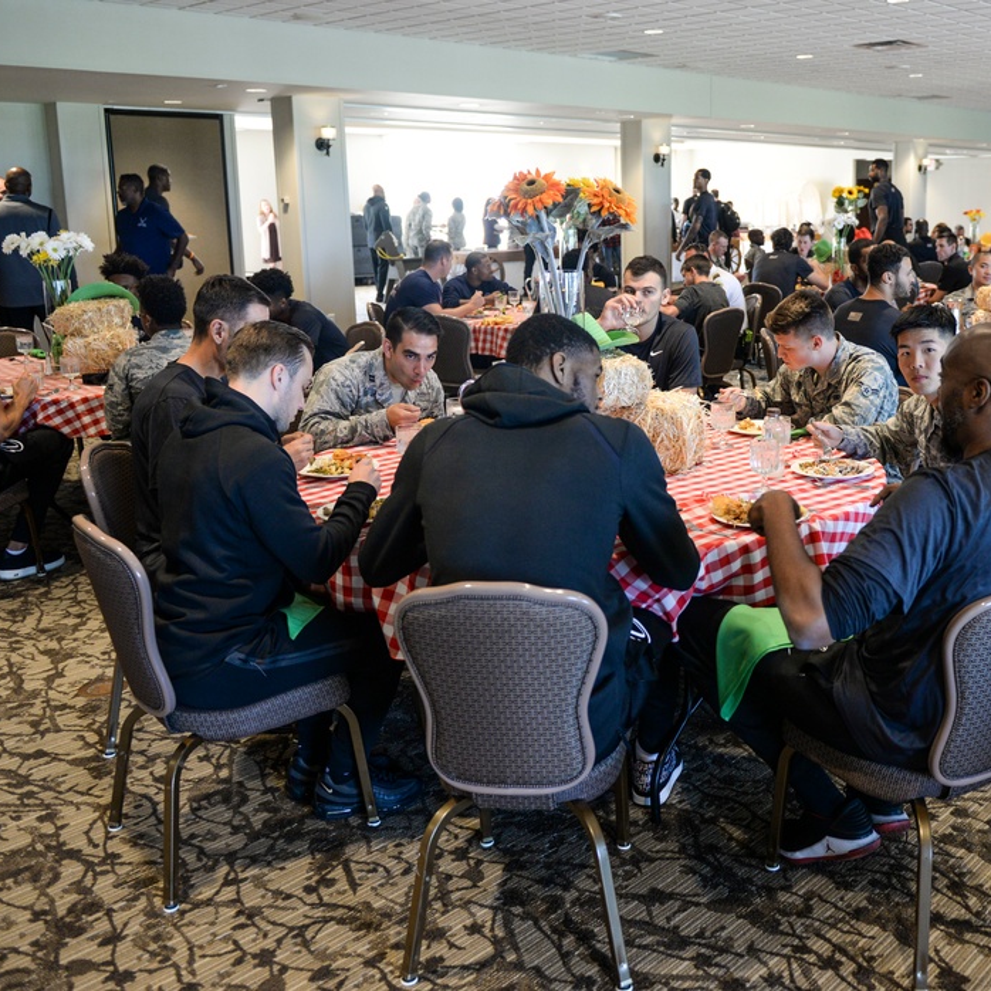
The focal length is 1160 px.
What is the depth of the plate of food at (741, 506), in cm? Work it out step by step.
Edge pixels: (710, 513), (809, 509)
True size ≈ 24.5 cm
Apparent size = √((809 − 710)² + (513 − 509)²) = 99 px
Distance from the camera = focal length × true size / apparent size = 1160 × 24.5 / 99 = 287.1 cm
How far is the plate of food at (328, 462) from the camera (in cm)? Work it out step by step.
Edge pixels: (299, 474), (365, 454)
True size ≈ 20.2 cm
Apparent size = √((365 − 299)² + (474 − 454)²) = 69 px
Distance from the camera = focal length × true size / apparent size = 1160 × 20.2 / 69 = 339.6 cm
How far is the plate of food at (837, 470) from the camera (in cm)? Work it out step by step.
Edge pixels: (791, 470), (874, 469)
True size ≈ 23.7 cm
Apparent size = √((874 − 791)² + (470 − 469)²) = 83 px
Distance from the camera = focal length × true size / apparent size = 1160 × 23.7 / 83 = 331.2 cm
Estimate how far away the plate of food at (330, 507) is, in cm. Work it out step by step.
Edge pixels: (313, 512), (381, 506)
True size ≈ 17.7 cm
Apparent size = √((381 − 313)² + (512 − 506)²) = 68 px
Distance from the camera = focal length × true size / apparent size = 1160 × 17.7 / 68 = 301.9 cm
